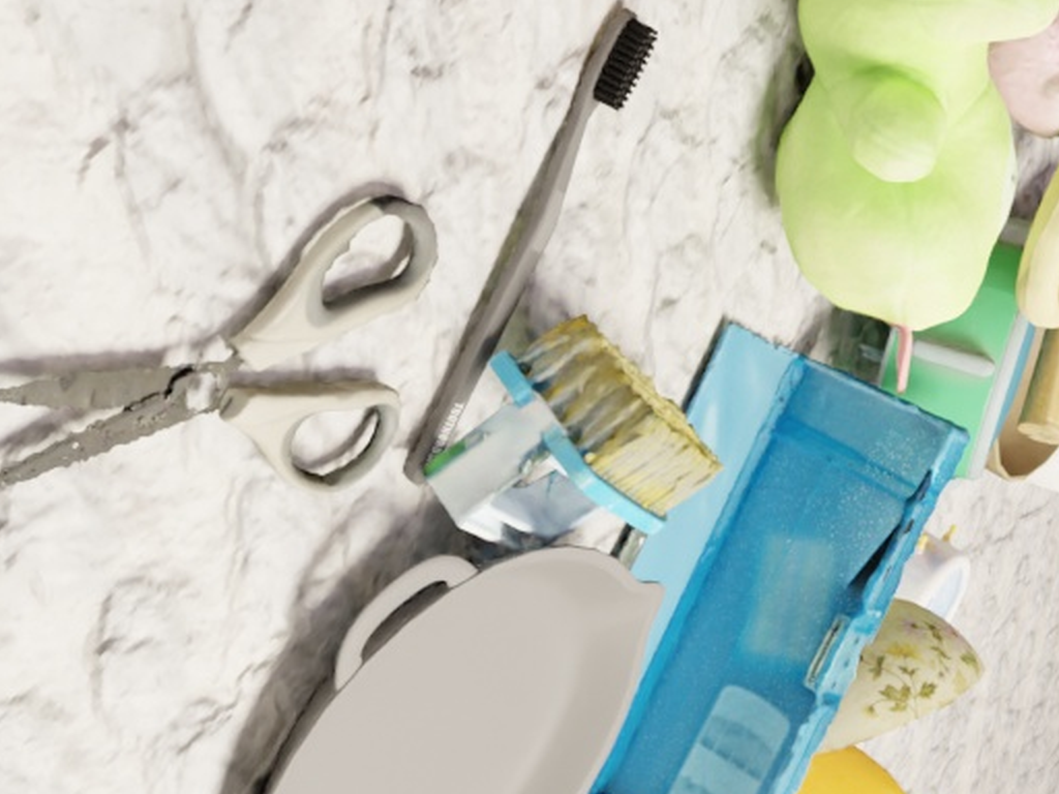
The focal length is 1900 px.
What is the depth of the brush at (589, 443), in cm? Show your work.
Edge pixels: (491, 360), (661, 525)
Real size across the line of sight ≈ 8.4 cm
Size in pixels = √((661 - 491)² + (525 - 360)²) = 237 px
Distance from the camera = focal length · real size / size in pixels = 1900 · 8.4 / 237 = 67.3 cm
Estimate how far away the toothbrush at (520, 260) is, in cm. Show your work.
Edge pixels: (634, 14), (415, 483)
Real size across the line of sight ≈ 16.7 cm
Size in pixels = √((634 - 415)² + (483 - 14)²) = 518 px
Distance from the camera = focal length · real size / size in pixels = 1900 · 16.7 / 518 = 61.3 cm
